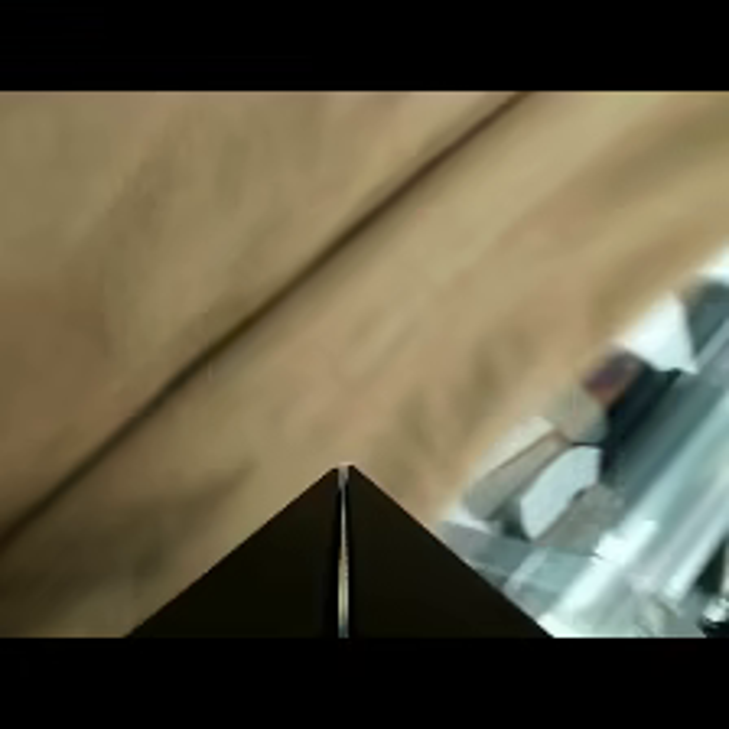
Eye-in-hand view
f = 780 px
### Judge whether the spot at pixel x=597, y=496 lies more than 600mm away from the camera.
No

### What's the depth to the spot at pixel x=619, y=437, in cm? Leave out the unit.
45

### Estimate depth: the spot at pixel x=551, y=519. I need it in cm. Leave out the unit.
43

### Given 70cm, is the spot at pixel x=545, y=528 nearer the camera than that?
Yes

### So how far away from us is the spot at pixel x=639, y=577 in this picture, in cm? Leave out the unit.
51

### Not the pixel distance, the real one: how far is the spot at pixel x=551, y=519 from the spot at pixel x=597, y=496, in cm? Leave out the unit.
4

